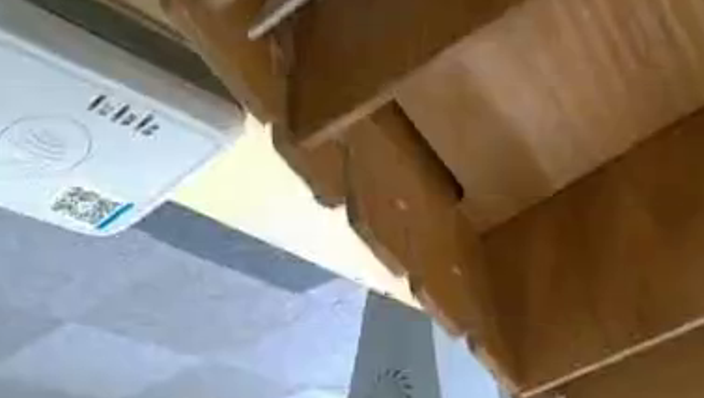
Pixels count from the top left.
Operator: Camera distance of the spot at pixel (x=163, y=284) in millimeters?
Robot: 2203 mm
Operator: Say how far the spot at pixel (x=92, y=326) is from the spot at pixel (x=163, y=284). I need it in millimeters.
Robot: 323 mm
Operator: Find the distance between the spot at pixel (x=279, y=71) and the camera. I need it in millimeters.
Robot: 176 mm
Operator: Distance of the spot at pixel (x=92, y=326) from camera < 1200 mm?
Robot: no
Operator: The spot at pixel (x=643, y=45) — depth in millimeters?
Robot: 199 mm
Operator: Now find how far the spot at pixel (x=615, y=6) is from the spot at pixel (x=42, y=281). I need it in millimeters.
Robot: 2104 mm
